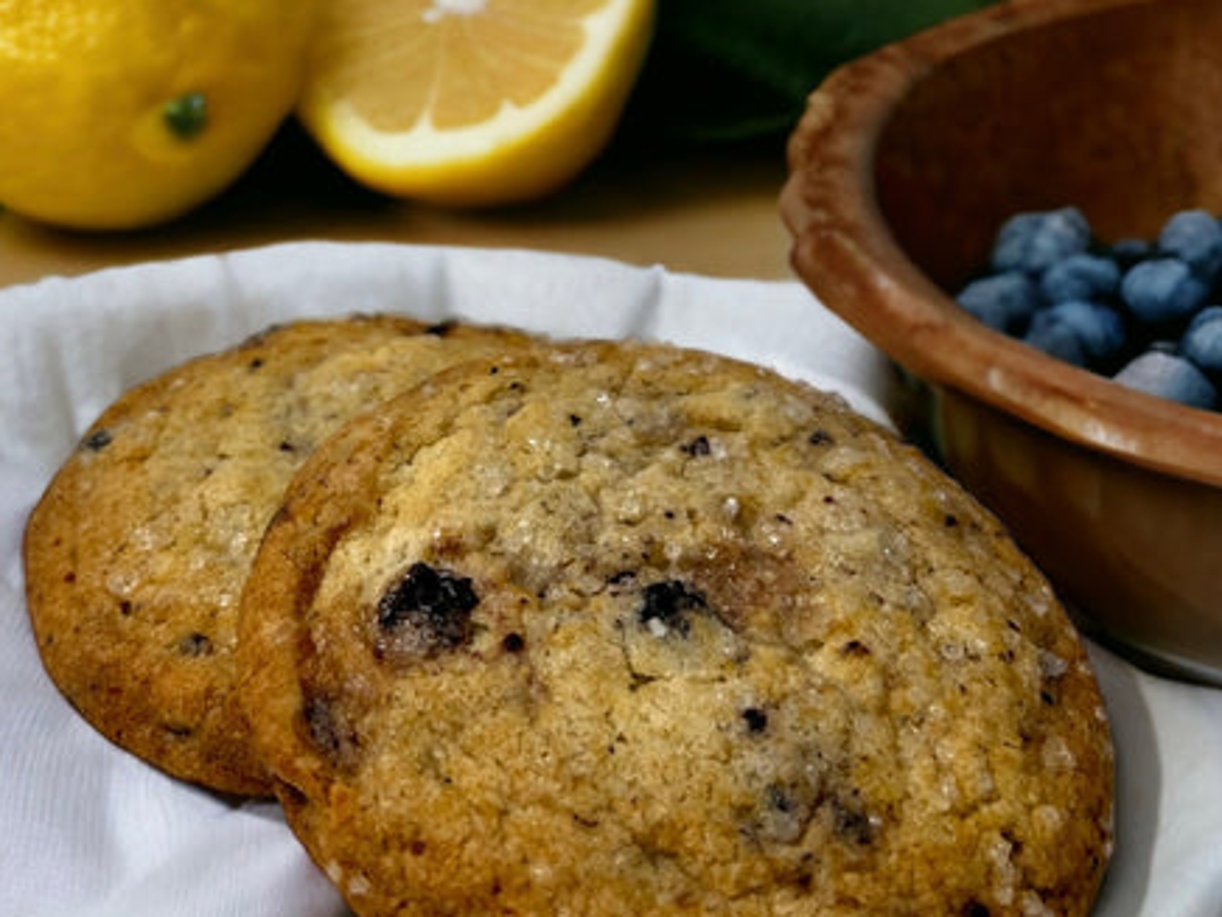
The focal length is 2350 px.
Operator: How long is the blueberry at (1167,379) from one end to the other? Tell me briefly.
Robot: About 1.1 centimetres.
